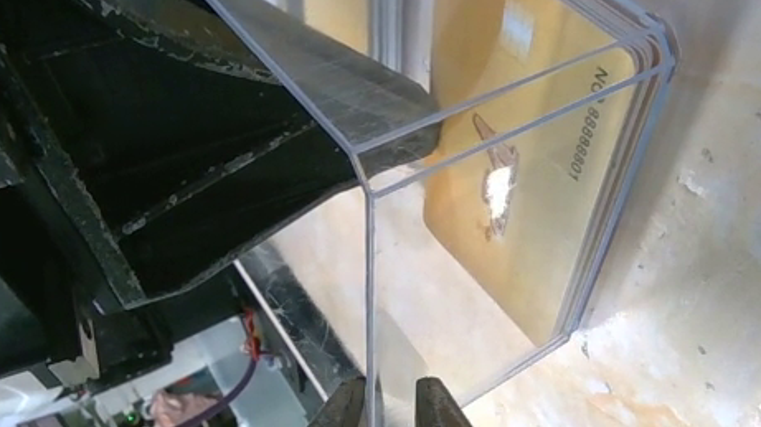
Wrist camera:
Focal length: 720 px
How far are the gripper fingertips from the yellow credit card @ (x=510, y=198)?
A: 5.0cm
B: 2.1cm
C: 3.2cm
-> A
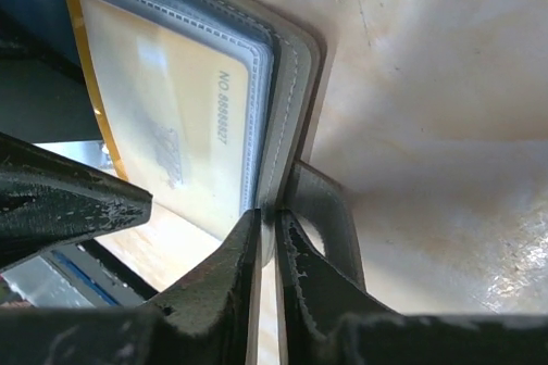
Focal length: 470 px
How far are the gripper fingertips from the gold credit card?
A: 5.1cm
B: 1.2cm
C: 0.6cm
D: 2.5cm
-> A
